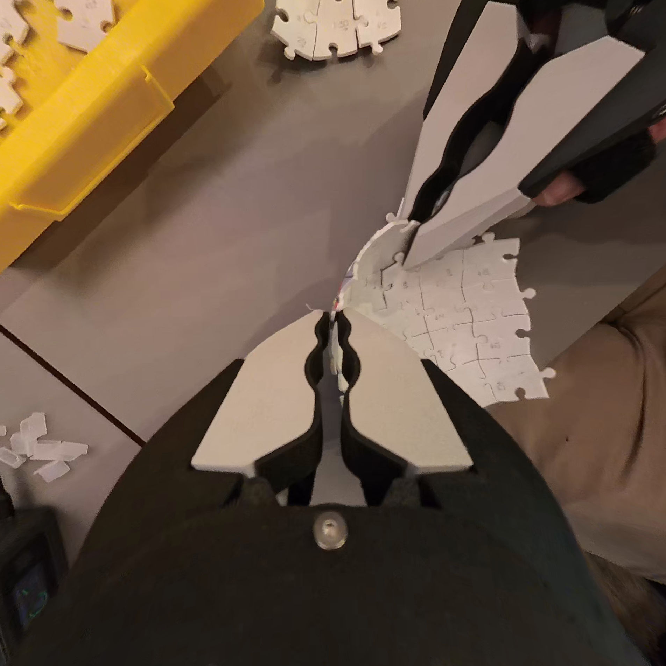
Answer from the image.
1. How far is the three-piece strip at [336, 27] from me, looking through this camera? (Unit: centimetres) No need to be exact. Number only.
16
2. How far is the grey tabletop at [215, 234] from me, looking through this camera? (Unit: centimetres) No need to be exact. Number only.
17
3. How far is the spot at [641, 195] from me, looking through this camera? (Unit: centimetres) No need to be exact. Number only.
19
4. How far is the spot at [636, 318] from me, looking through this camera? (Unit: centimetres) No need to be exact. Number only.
30
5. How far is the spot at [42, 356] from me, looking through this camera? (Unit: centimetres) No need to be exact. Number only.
17
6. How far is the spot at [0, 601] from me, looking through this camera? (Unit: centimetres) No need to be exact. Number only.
16
